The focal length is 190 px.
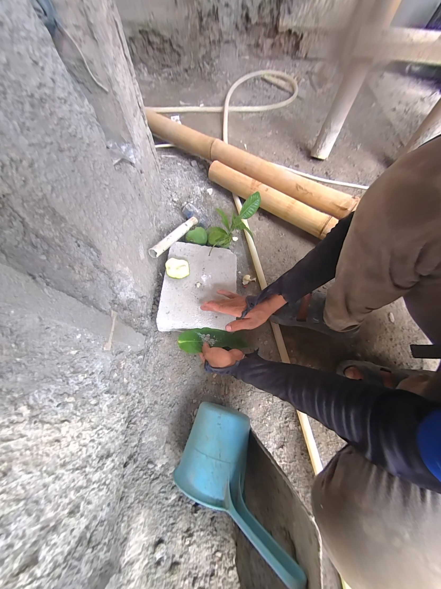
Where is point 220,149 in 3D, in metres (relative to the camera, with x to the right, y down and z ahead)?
(-0.001, -0.549, 0.707)

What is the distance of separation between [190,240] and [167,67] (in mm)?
1281

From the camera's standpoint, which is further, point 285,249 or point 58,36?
point 285,249

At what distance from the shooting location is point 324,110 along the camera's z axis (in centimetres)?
104.1

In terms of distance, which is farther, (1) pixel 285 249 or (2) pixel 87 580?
(1) pixel 285 249

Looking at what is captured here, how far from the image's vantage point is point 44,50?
0.20 metres

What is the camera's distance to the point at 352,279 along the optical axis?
273mm

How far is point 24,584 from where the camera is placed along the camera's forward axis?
18.1 centimetres

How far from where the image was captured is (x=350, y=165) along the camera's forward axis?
2.766ft

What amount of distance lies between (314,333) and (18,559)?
60.9 cm

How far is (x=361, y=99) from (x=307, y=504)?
181.5cm

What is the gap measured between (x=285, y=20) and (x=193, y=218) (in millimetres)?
1348

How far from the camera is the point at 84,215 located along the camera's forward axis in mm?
262

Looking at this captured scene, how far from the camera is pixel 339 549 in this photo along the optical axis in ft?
0.64

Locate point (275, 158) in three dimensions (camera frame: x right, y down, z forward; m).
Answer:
(0.251, -0.624, 0.856)

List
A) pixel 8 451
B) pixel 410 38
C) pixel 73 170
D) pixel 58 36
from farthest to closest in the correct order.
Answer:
pixel 410 38 → pixel 58 36 → pixel 73 170 → pixel 8 451

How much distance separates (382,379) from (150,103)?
1.58m

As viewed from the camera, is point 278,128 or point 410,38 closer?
point 410,38

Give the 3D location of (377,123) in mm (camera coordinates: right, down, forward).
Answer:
(839, -911, 995)

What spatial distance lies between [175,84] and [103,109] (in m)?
1.09

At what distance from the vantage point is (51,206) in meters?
0.21

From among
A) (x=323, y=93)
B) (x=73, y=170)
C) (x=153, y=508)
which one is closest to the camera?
(x=73, y=170)

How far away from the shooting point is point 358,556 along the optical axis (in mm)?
186
